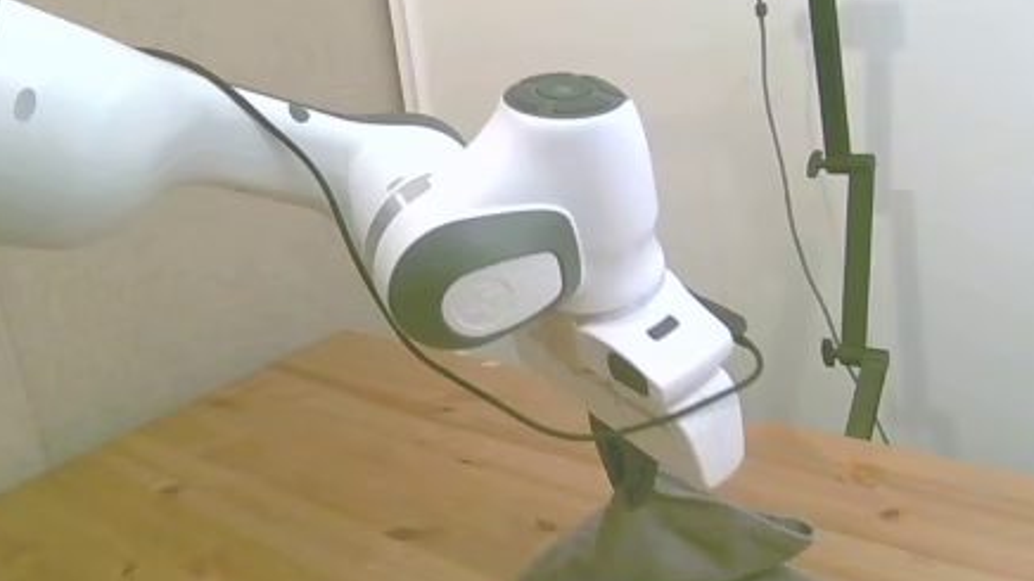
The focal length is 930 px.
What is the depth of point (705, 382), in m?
0.559
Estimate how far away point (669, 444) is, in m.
0.590
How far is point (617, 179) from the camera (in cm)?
51.4
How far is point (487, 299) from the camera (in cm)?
50.4
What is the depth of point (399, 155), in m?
0.564
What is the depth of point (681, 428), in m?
0.554
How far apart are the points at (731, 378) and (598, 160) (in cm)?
16.5
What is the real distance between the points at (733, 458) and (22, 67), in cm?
44.6
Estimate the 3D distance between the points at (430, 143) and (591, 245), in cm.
12.1
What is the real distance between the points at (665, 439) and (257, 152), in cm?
30.9
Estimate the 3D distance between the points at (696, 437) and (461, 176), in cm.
20.9
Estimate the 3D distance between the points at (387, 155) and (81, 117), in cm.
20.9
